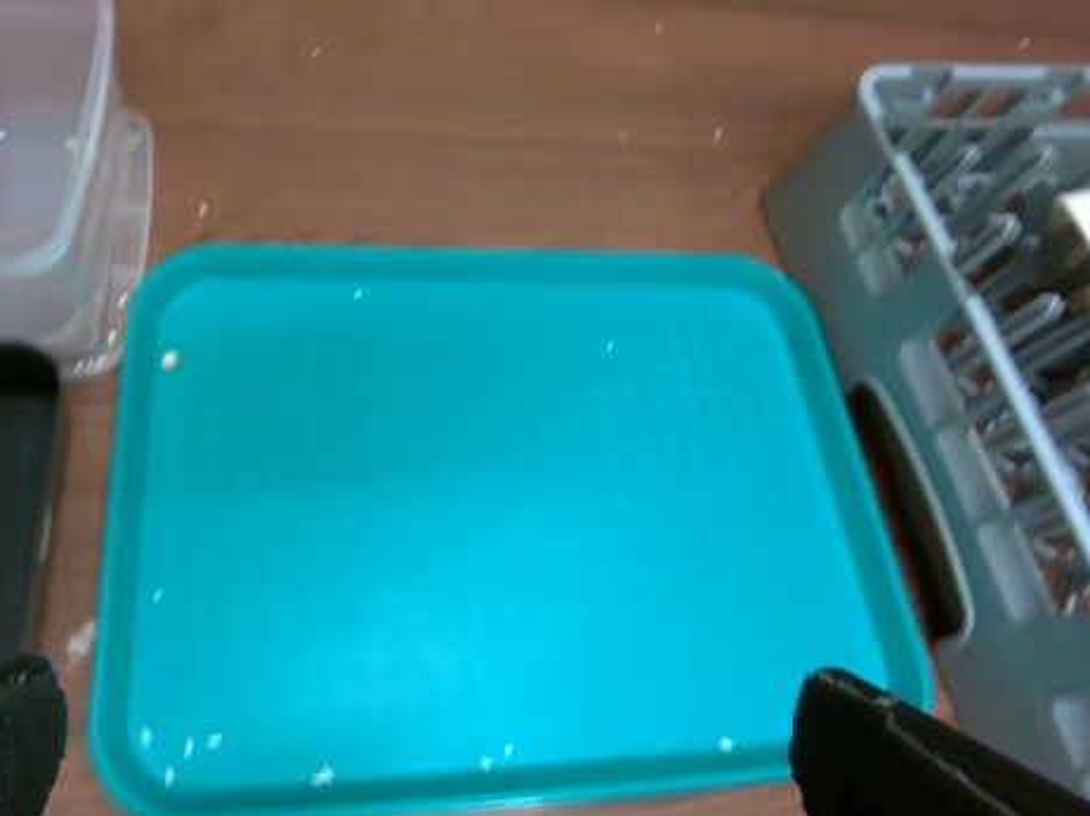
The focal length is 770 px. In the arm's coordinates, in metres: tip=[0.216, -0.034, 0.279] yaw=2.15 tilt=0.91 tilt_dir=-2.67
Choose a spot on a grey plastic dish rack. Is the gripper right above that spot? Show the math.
Grey plastic dish rack: at (909, 211)
Going straight down, the gripper lands at: (339, 767)
Gap right in the picture ≈ 0.290 m
Gap up in the picture ≈ 0.280 m
Picture right, in the arm's axes = (cos(yaw), sin(yaw)) = (cos(2.15), sin(2.15)) = (-0.547, 0.837)
Picture up, in the arm's axes = (-sin(yaw), cos(yaw)) = (-0.837, -0.547)
Move = gap right × picture right + gap up × picture up = 0.290 × (-0.547, 0.837) + 0.280 × (-0.837, -0.547) = (-0.393, 0.090) m
Target = tip + move = (0.216, -0.034) + (-0.393, 0.090) = (-0.177, 0.056) m
Distance to move = √((-0.393)² + 0.090²) = 0.403 m
Lined up (within 0.02 m)? 0.403 ≥ 0.02, so no
